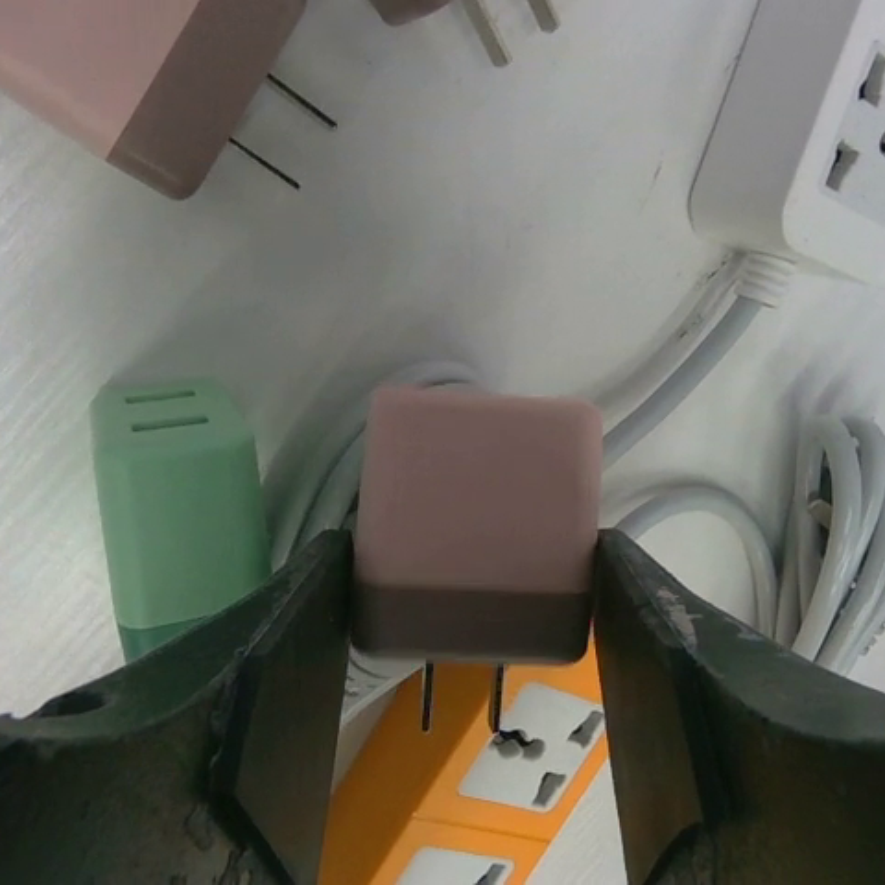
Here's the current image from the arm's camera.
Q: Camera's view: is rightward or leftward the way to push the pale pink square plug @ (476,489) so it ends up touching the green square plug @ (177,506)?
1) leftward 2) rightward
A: 1)
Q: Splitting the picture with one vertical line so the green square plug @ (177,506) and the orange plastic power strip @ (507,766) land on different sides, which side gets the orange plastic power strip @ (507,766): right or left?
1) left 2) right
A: 2)
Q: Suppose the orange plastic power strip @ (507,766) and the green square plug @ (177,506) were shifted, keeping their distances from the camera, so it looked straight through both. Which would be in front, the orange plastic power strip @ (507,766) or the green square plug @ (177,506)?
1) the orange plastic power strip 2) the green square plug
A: 2)
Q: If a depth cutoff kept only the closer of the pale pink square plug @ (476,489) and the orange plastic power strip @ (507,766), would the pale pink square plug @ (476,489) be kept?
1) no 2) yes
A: 2)
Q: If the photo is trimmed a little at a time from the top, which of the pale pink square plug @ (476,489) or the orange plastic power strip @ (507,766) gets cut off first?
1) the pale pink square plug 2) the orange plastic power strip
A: 1)
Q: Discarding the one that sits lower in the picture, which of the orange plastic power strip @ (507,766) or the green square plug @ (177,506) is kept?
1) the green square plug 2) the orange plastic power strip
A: 1)
